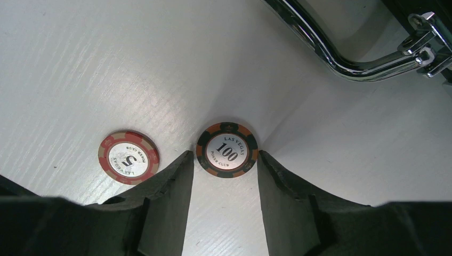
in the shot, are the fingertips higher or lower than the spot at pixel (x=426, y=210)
higher
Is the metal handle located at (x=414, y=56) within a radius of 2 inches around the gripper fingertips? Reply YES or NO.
NO
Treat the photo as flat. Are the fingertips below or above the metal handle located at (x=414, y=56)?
below
